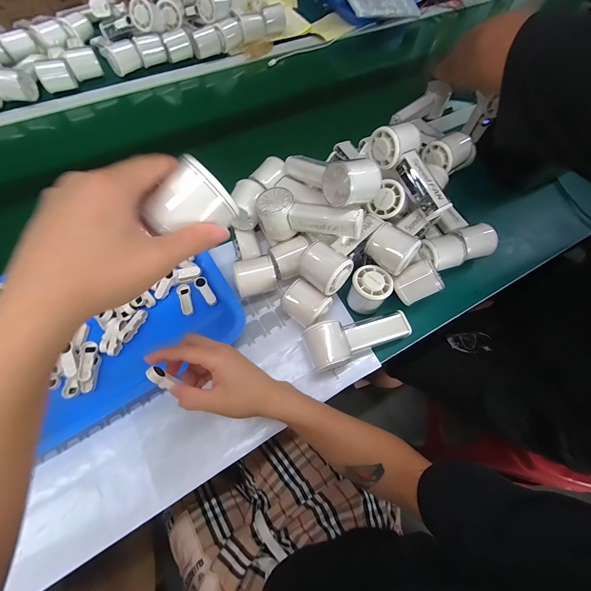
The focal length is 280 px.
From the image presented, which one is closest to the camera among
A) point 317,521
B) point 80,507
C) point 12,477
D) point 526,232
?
point 12,477

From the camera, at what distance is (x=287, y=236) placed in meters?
0.429

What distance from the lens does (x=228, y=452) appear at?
0.359 metres

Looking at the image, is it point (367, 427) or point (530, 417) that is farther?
point (530, 417)

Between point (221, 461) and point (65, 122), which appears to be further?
point (65, 122)

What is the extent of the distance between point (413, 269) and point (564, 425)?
41.1cm

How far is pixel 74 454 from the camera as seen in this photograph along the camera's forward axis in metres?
0.340

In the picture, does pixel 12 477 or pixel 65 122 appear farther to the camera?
pixel 65 122

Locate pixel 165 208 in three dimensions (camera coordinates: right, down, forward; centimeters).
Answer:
(-9.7, -6.5, 20.8)

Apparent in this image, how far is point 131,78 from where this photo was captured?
70.0 centimetres

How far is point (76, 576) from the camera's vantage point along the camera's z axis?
551mm

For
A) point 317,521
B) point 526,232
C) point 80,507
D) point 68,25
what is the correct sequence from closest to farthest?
point 80,507 < point 317,521 < point 526,232 < point 68,25

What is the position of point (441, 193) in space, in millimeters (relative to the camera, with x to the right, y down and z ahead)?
(211, -147, 399)

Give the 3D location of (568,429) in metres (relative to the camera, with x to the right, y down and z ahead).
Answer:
(0.476, 0.234, 0.483)

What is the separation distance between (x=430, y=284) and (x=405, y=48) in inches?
41.38

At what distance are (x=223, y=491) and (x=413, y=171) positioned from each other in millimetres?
644

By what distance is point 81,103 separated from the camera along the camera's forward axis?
678 millimetres

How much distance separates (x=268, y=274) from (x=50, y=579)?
41.2 cm

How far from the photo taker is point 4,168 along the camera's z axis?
723 millimetres

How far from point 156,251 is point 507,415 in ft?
2.222

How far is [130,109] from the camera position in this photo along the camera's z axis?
741 millimetres

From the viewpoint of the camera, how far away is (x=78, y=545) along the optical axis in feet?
1.000

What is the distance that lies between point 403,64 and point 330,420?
4.097 ft
